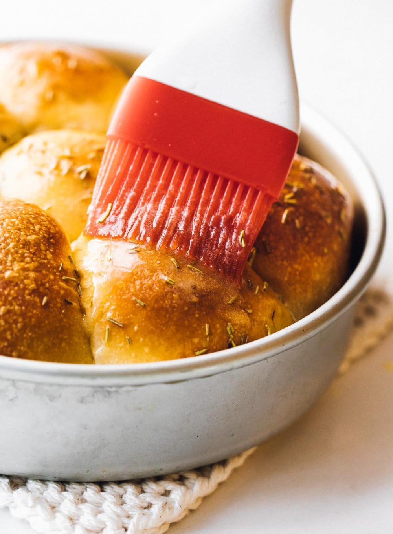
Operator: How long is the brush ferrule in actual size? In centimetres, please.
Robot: approx. 4.6 centimetres
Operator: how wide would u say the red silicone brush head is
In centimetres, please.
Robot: approx. 4.5 centimetres
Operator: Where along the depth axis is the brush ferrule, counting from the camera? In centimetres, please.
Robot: approx. 24.4 centimetres
